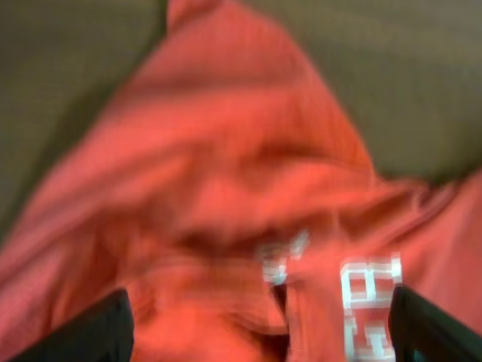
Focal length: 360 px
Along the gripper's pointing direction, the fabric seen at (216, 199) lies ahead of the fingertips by 14.1 centimetres.
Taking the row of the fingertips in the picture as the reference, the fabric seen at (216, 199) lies above it.
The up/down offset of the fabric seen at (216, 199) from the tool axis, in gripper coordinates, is 4.6 centimetres down.
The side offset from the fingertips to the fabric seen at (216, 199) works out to 3.1 centimetres to the left.
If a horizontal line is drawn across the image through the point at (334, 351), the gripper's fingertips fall above it.
